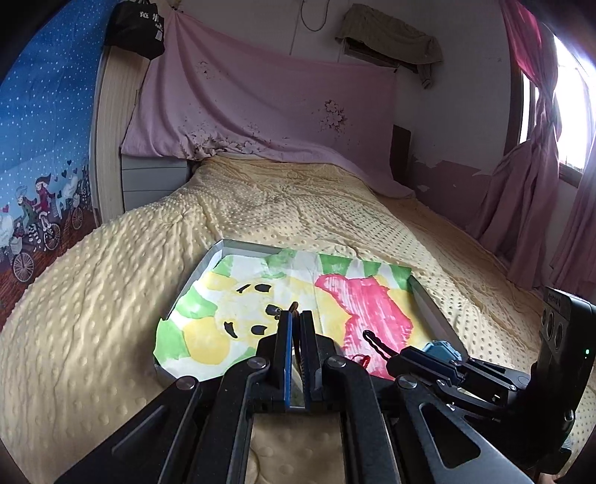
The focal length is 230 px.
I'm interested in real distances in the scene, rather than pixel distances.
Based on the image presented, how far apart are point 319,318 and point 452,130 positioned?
1.572 metres

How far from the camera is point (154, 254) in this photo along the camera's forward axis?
0.315 m

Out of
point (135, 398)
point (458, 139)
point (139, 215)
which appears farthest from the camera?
point (458, 139)

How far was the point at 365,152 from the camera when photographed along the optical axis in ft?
4.692

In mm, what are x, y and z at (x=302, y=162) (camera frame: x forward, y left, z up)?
(1109, -43, 498)

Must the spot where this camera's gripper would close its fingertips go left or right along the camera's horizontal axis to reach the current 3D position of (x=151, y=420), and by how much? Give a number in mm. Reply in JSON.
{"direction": "left", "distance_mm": 44}

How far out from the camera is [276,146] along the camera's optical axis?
1.117m

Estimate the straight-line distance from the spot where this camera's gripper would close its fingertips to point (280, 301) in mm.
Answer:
178

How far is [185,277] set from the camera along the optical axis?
29.4 cm

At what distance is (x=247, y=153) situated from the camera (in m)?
1.074

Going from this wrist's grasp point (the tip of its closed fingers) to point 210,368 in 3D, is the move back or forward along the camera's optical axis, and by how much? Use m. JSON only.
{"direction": "forward", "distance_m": 0.061}

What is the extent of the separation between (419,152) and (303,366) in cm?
186.8

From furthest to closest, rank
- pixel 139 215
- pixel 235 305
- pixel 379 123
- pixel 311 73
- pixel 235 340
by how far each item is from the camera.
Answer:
pixel 379 123
pixel 311 73
pixel 139 215
pixel 235 305
pixel 235 340

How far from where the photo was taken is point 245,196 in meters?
0.715

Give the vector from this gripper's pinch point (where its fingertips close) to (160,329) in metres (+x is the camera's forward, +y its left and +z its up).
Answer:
(0.038, 0.116, -0.026)

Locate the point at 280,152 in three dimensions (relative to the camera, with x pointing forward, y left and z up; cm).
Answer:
(111.3, 7.4, 56.3)

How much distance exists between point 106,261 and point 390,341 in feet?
1.412

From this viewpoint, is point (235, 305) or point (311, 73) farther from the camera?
point (311, 73)

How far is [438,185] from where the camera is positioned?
4.171 feet

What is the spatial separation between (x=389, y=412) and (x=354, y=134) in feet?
5.411

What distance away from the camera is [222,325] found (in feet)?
0.805

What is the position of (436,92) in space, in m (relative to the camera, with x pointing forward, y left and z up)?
(1.110, -1.056, 1.238)

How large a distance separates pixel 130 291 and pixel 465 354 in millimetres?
447

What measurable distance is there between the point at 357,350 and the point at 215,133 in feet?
4.032

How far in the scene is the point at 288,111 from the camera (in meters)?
1.255

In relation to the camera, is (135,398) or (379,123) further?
(379,123)

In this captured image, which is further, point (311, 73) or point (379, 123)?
point (379, 123)
